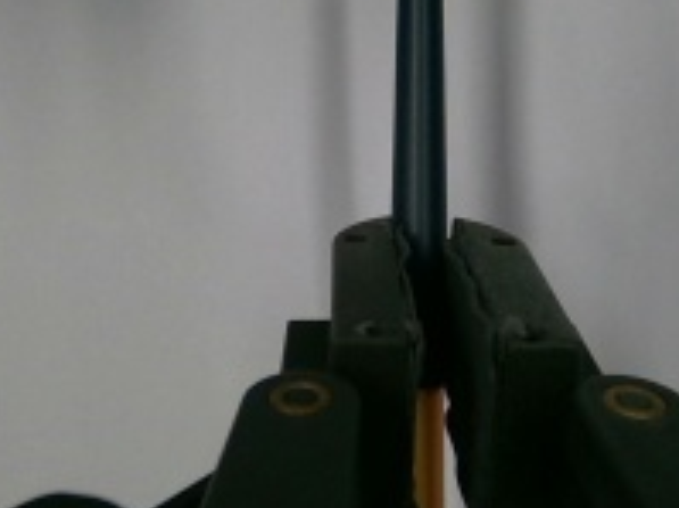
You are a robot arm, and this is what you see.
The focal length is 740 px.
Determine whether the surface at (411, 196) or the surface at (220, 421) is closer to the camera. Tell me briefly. Pretty sure it's the surface at (411, 196).
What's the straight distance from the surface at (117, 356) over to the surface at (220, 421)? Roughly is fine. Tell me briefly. Around 25 millimeters, point to point.
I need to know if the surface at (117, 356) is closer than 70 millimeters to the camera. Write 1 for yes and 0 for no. 0
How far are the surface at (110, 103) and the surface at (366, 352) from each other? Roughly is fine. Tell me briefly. Somewhere around 114 millimeters.
